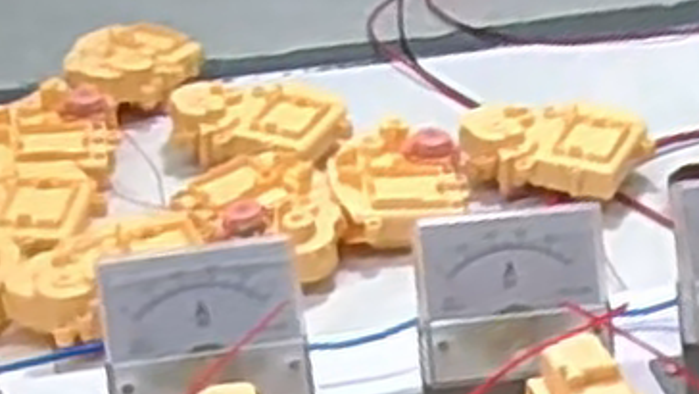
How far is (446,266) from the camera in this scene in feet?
1.439

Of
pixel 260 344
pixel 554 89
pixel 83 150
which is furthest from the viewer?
pixel 554 89

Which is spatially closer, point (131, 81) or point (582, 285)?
point (582, 285)

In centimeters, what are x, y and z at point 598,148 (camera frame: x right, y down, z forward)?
(13.3, -2.6, 71.0)

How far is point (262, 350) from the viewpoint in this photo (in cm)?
42.3

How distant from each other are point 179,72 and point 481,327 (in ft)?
1.436

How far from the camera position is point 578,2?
97.0cm

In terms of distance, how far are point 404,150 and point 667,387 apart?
27.2 centimetres

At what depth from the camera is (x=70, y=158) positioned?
723 millimetres

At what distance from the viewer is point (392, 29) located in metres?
0.923

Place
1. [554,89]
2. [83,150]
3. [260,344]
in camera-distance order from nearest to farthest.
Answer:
[260,344]
[83,150]
[554,89]

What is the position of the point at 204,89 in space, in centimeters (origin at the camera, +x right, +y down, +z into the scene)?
(-8.2, -6.1, 76.5)

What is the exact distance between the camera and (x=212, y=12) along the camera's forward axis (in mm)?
1004

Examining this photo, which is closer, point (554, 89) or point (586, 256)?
point (586, 256)

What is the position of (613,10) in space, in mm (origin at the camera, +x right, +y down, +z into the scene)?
(190, -134, 955)

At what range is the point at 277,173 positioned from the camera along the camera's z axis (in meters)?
0.694

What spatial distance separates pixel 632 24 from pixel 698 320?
51.6 centimetres

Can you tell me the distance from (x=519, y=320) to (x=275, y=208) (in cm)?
24.2

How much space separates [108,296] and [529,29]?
1.878ft

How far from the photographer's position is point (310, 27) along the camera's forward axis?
99.3cm

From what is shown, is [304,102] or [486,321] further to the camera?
[304,102]

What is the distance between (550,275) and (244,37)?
1.880 feet

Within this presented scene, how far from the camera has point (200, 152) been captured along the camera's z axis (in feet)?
2.463
